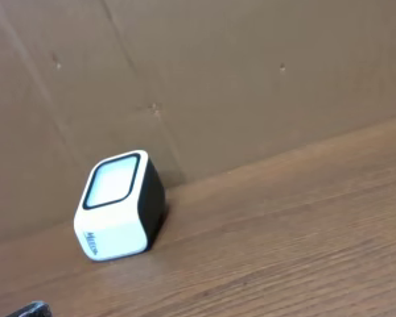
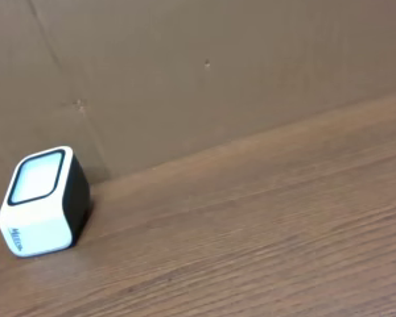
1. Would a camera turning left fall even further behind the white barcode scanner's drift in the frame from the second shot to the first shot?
Yes
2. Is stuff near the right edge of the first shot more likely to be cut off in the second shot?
No
